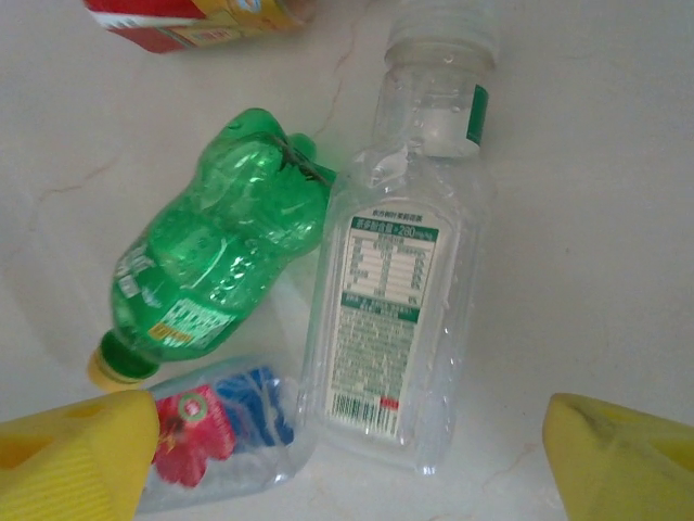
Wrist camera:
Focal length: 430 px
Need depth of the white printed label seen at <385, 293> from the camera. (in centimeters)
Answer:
Approximately 13.7 centimeters.
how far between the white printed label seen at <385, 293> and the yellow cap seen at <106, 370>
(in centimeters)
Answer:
Approximately 15.5 centimeters.
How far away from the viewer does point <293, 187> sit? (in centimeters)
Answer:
Approximately 16.0 centimeters.
